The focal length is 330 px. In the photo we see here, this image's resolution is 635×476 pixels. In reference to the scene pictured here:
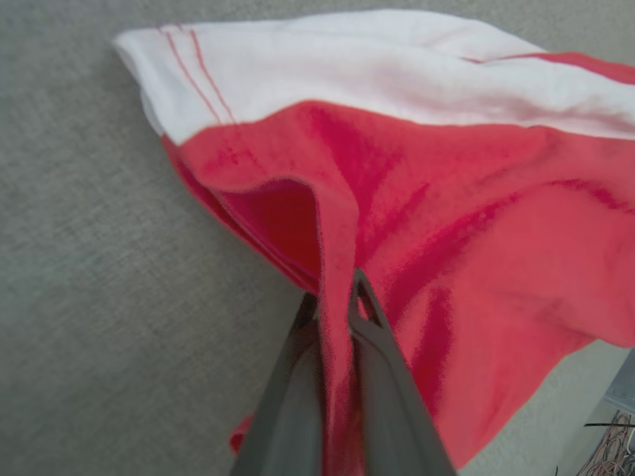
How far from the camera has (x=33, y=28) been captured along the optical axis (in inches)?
3.36

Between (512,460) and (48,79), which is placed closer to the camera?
(48,79)

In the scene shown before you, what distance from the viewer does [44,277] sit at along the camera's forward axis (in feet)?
0.288

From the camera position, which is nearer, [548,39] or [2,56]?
[2,56]

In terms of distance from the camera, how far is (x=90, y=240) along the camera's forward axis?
9.1cm

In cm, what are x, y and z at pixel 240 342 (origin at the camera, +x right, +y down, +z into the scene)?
(-2.5, 3.4, 10.8)

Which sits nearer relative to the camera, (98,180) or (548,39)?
(98,180)

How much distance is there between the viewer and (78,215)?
3.54 inches

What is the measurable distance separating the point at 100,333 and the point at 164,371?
21 mm

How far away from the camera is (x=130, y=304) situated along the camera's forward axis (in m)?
0.095

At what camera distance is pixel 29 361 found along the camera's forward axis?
0.285 feet

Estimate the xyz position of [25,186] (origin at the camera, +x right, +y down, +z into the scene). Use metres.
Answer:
(-0.072, -0.013, 0.085)

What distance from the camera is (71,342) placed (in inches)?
3.56

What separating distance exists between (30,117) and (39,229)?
0.091 ft

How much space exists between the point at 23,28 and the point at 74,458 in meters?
0.113

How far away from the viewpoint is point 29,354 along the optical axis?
87 mm

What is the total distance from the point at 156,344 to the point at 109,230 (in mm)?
35

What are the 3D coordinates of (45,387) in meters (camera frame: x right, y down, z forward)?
(-0.072, 0.040, 0.088)

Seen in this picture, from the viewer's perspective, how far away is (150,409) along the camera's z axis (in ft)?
0.323

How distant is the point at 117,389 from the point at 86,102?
0.078m

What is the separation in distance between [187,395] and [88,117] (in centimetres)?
8.3
